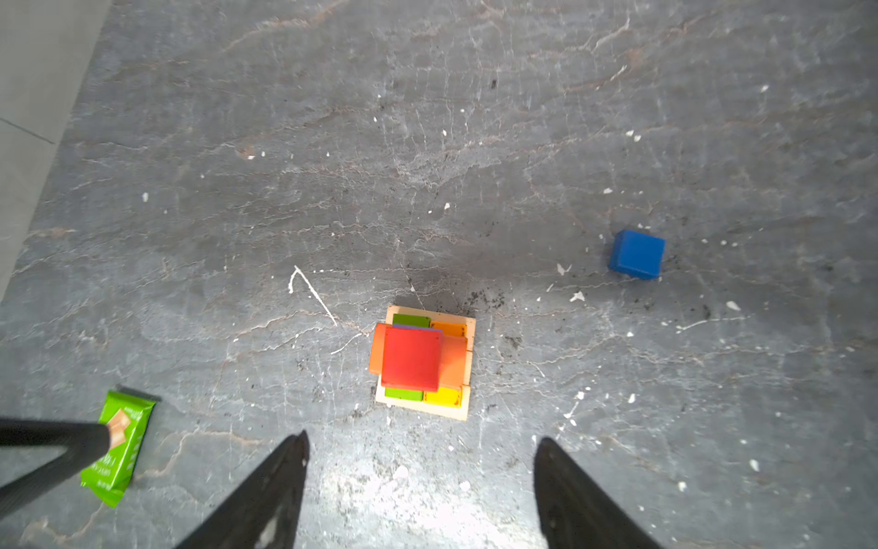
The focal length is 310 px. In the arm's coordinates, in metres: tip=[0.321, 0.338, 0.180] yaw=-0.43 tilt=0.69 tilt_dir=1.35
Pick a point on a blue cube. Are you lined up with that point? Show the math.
Blue cube: at (638, 250)
Where the gripper would land if it went straight down: (447, 388)
Offset right in the image: about 0.150 m
Offset up in the image: about 0.096 m
Image right, in the arm's axes = (cos(yaw), sin(yaw)) = (cos(-0.43), sin(-0.43)) = (0.909, -0.417)
Image up, in the arm's axes = (-sin(yaw), cos(yaw)) = (0.417, 0.909)
Move = offset right * image right + offset up * image up = 0.150 * (0.909, -0.417) + 0.096 * (0.417, 0.909) = (0.176, 0.025) m
Goal = tip + move = (0.321, 0.338) + (0.176, 0.025) = (0.497, 0.363) m
Distance to move = sqrt(0.176^2 + 0.025^2) = 0.178 m
Lined up (within 0.02 m)? 0.178 >= 0.02, so no
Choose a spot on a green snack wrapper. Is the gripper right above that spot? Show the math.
Green snack wrapper: at (126, 412)
Where the gripper would land if it went straight down: (447, 388)
Offset right in the image: about -0.297 m
Offset up in the image: about -0.028 m
Image right, in the arm's axes = (cos(yaw), sin(yaw)) = (cos(-0.43), sin(-0.43)) = (0.909, -0.417)
Image up, in the arm's axes = (-sin(yaw), cos(yaw)) = (0.417, 0.909)
Move = offset right * image right + offset up * image up = -0.297 * (0.909, -0.417) + (-0.028) * (0.417, 0.909) = (-0.282, 0.098) m
Goal = tip + move = (0.321, 0.338) + (-0.282, 0.098) = (0.039, 0.436) m
Distance to move = sqrt((-0.282)^2 + 0.098^2) = 0.299 m
Lined up (within 0.02 m)? 0.299 >= 0.02, so no
